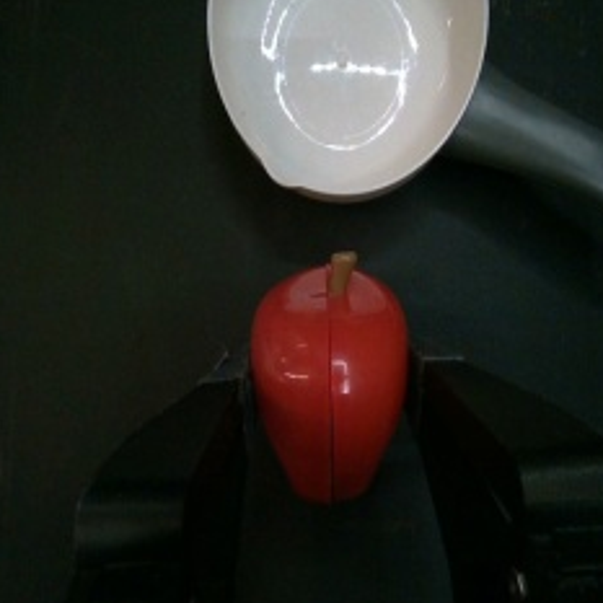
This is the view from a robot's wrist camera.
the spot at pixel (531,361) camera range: 17 cm
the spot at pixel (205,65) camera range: 20 cm
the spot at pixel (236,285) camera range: 18 cm
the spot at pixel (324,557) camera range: 17 cm
